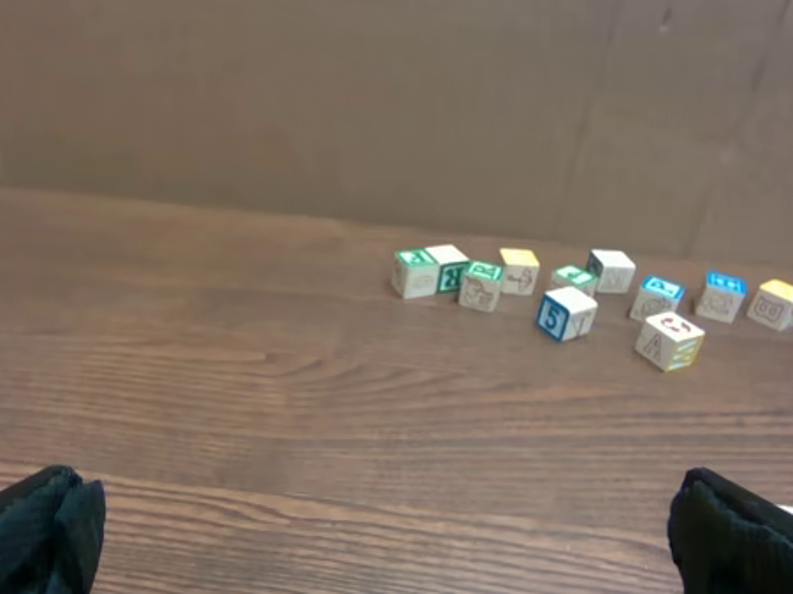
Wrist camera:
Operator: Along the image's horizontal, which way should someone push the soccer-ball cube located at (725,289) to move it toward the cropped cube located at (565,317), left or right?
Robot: Left.
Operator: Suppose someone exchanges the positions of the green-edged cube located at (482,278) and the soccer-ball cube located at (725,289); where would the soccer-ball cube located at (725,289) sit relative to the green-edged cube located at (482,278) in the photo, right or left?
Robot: Left.
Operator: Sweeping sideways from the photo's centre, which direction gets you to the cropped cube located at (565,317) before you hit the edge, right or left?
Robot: Right.
